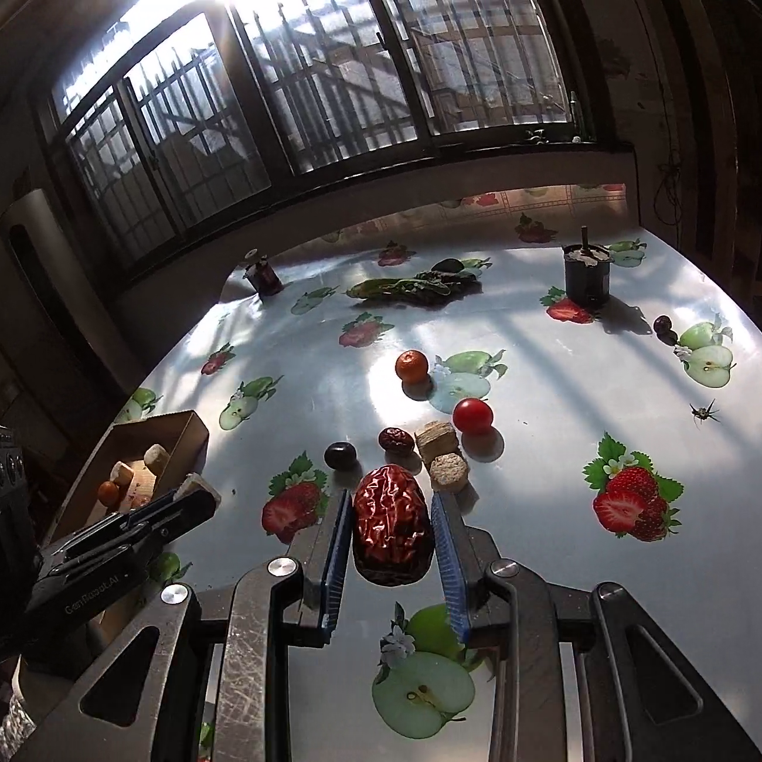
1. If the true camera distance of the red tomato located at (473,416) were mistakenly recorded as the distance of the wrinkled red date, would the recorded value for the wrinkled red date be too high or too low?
Too high.
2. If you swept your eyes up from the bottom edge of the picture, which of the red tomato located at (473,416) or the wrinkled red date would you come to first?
The wrinkled red date.
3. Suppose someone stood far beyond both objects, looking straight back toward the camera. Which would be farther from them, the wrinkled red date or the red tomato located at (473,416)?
The wrinkled red date.
